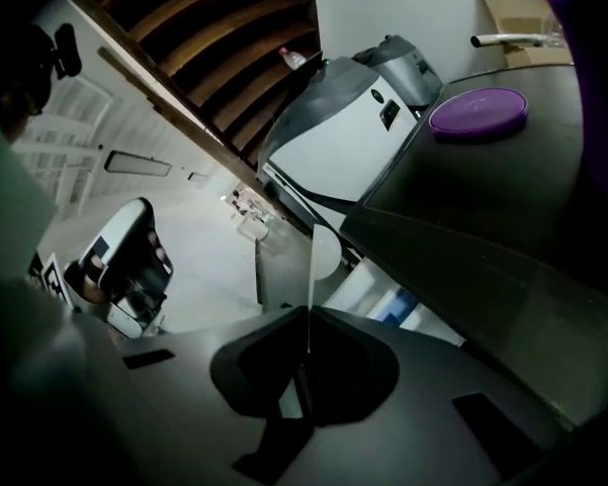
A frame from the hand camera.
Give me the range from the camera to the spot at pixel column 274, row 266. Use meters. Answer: 2.462 meters, roughly.
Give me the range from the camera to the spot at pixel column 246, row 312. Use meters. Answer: 1.722 meters, roughly.
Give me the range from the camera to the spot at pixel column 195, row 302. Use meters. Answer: 1.386 meters, roughly.
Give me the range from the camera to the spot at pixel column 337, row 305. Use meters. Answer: 0.218 meters, roughly.
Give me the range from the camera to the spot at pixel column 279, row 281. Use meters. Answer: 2.079 meters, roughly.
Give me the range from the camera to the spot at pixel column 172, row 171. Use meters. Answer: 2.203 meters, roughly.
